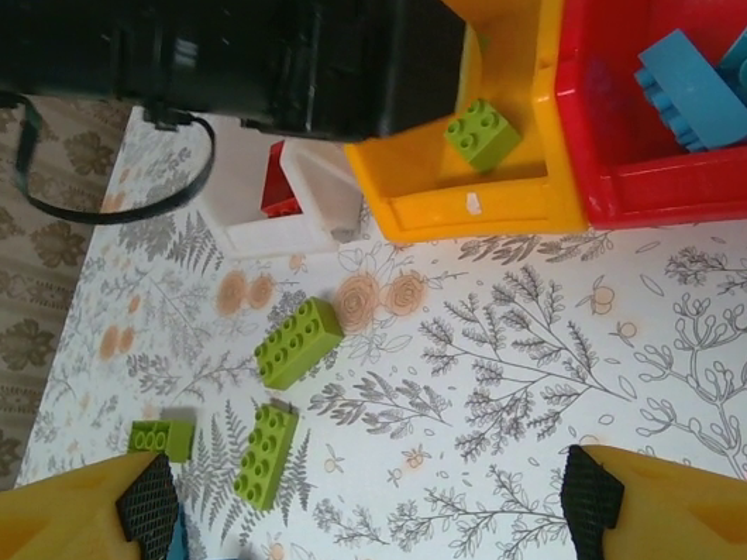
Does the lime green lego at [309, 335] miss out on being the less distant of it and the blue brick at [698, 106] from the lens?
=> yes
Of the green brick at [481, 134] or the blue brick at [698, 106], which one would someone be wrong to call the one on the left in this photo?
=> the blue brick
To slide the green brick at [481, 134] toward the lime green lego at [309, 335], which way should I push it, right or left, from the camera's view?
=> left
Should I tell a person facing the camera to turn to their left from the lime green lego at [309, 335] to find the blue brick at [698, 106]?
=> yes
